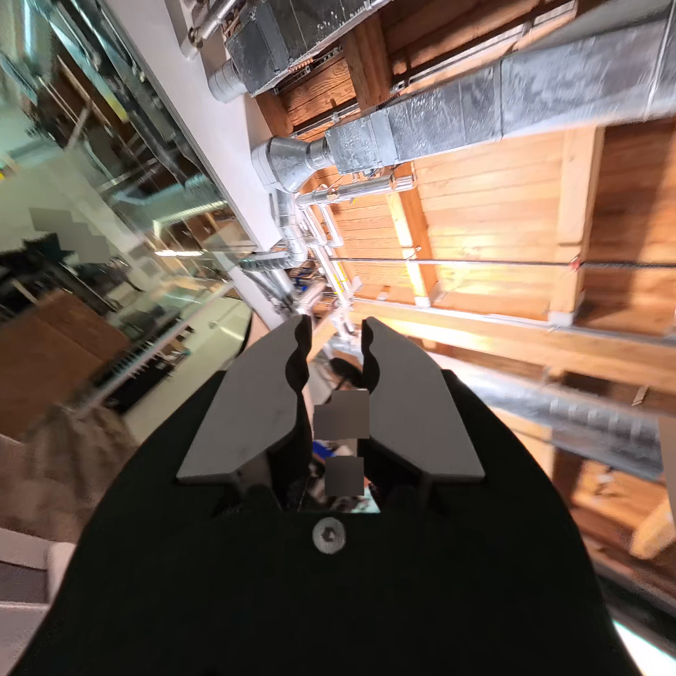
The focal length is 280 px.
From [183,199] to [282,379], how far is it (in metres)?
5.022

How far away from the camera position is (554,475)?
4630 mm

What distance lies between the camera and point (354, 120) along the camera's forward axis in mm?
1844

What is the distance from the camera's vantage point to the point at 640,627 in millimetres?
4055

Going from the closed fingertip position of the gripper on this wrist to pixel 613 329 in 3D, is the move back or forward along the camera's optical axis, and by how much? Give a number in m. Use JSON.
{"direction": "forward", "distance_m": 2.096}

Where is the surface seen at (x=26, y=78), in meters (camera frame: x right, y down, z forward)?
(-4.146, -3.461, 3.780)

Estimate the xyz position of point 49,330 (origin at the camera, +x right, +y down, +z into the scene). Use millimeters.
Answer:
(-2030, -51, 1998)

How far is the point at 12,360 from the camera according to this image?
189.8cm

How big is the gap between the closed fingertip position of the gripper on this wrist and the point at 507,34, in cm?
240.0

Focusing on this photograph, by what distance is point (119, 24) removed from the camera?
1906 mm

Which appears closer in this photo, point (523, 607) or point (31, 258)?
point (523, 607)

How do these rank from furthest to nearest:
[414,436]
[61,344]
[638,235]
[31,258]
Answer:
[31,258] > [61,344] > [638,235] > [414,436]

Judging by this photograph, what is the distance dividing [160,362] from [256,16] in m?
4.491

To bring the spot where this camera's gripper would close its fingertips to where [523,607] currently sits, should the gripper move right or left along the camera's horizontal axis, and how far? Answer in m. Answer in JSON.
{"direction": "right", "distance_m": 0.028}

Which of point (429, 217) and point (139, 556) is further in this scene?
point (429, 217)

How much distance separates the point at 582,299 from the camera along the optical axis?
94.35 inches

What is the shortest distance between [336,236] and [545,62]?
210.7 centimetres

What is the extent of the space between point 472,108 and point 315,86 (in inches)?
67.01

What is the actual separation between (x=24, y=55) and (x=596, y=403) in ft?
24.426

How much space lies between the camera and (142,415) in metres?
4.249

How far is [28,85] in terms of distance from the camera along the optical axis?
12.515 feet

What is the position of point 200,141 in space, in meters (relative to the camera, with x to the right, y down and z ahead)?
(-1.142, -1.629, 2.350)

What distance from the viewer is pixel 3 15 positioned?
12.095 feet

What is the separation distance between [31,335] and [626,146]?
3939 millimetres

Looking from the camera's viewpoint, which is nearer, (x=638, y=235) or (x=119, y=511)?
(x=119, y=511)

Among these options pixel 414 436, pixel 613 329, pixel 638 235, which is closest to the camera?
pixel 414 436

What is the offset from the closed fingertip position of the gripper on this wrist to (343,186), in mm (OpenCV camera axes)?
(41, -1201, 2126)
